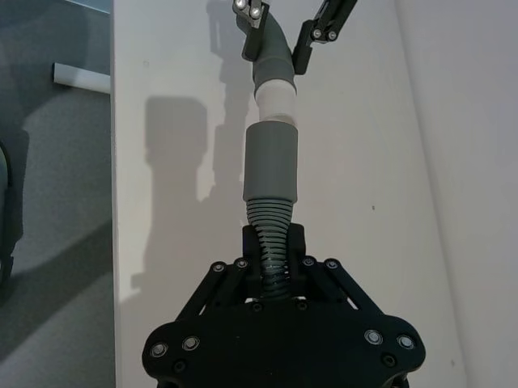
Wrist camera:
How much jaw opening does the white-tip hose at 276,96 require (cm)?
2.2
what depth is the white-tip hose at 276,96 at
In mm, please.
181
